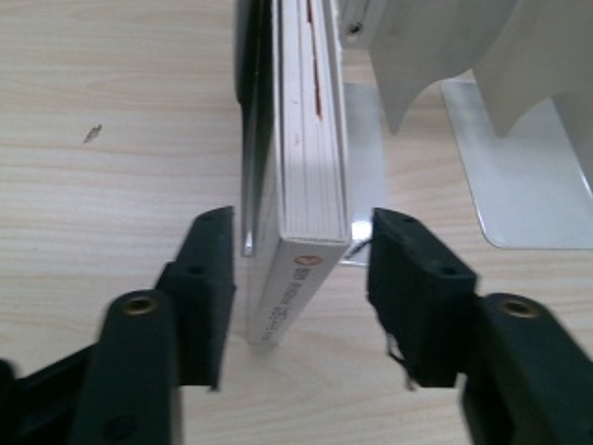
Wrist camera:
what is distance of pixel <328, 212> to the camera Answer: 9.3 centimeters
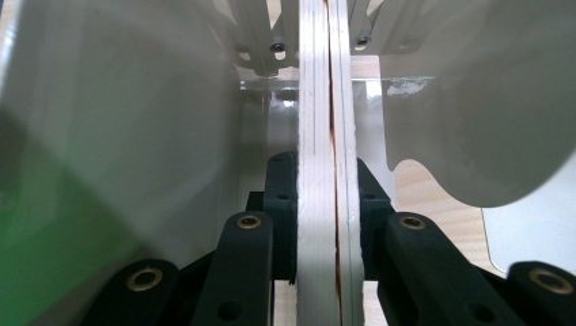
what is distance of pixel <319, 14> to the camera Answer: 9.3 centimeters
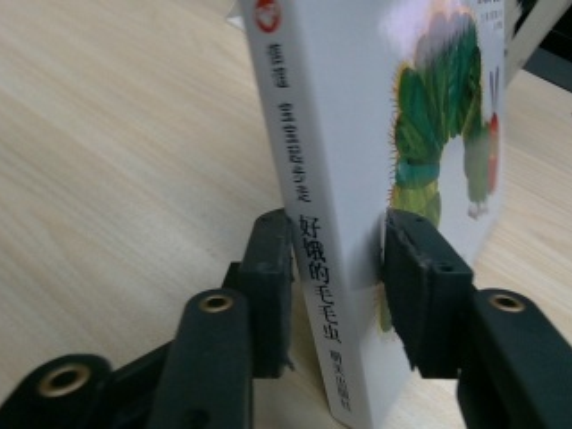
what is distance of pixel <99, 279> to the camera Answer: 13.9 centimeters
